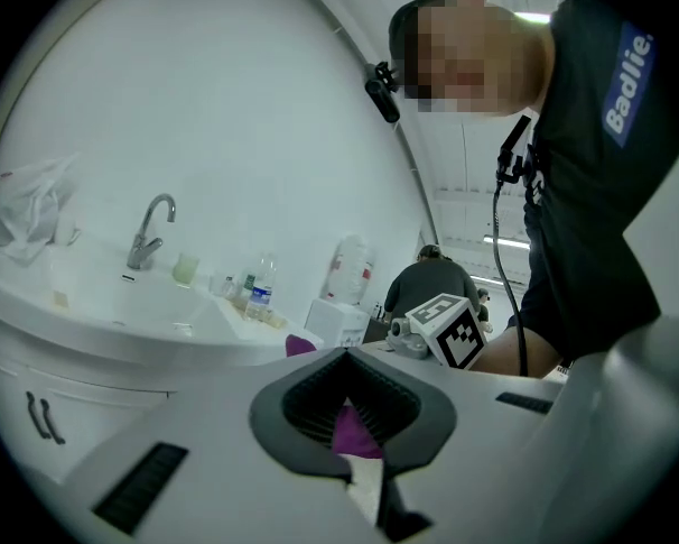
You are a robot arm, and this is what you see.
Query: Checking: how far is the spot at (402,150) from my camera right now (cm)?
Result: Its depth is about 173.8cm.
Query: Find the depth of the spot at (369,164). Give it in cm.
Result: 127.5cm.
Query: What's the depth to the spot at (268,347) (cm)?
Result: Its depth is about 33.6cm.
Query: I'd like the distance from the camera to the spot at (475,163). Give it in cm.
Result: Somewhere near 159.2cm.
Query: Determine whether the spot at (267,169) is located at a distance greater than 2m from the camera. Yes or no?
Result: No
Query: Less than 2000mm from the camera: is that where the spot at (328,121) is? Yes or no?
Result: Yes
